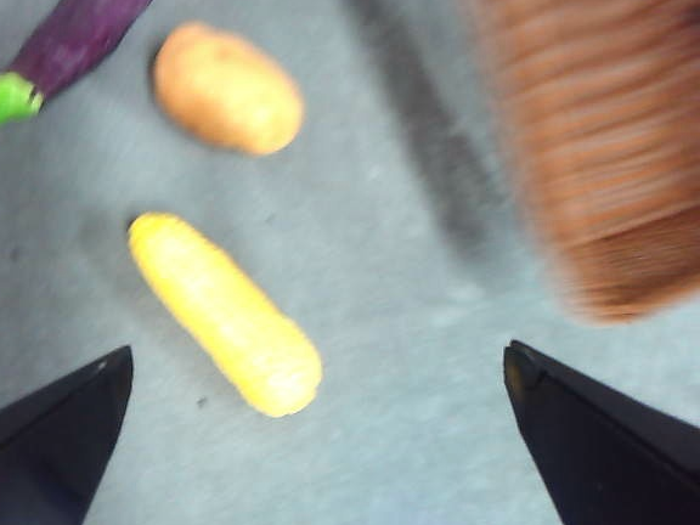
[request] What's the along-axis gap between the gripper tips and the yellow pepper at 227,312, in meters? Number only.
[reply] 0.143
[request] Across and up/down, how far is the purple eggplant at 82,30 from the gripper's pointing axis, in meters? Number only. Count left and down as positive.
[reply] [+0.134, -0.078]
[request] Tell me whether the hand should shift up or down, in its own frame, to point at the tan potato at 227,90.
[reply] up
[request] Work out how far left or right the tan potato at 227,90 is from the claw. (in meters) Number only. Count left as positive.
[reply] +0.052
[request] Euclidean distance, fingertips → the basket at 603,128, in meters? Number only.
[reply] 0.323
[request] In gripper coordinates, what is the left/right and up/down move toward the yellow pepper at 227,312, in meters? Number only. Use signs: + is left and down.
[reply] [+0.048, +0.060]
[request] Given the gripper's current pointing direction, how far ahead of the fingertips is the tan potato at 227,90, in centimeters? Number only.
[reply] 21.1
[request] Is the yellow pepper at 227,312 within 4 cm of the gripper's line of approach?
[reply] No.
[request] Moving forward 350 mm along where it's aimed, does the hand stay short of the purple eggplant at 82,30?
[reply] No.
